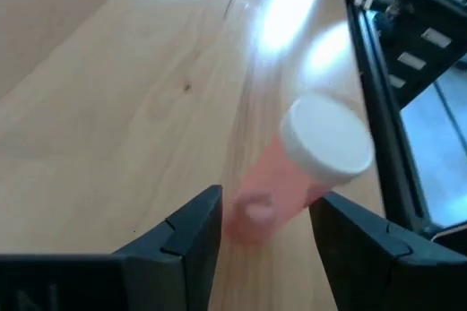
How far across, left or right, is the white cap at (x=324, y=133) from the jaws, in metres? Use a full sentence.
With respect to the gripper tips, the lateral displacement of the white cap at (x=324, y=133) is 0.012 metres to the right.
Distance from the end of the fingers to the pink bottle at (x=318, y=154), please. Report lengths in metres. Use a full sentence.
The Euclidean distance from the gripper fingertips to the pink bottle at (x=318, y=154) is 0.043 metres.
